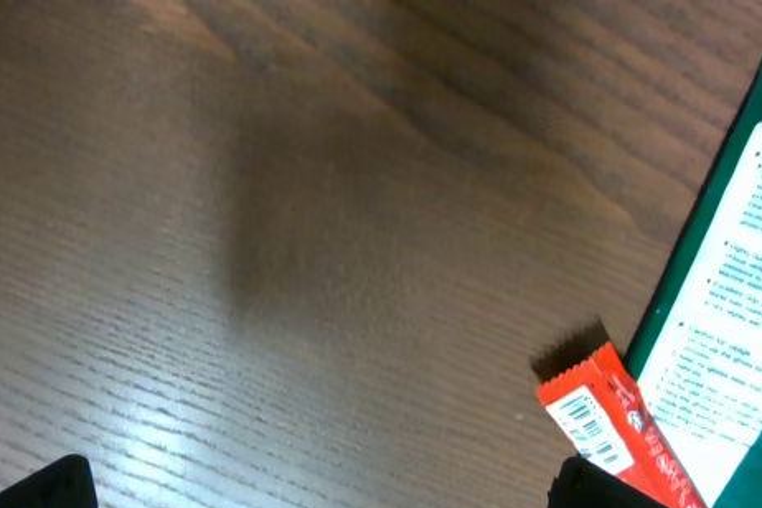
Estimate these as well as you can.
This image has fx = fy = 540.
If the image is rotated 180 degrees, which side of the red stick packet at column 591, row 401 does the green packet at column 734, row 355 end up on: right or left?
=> left
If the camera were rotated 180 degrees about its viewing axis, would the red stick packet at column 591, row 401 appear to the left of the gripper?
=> yes
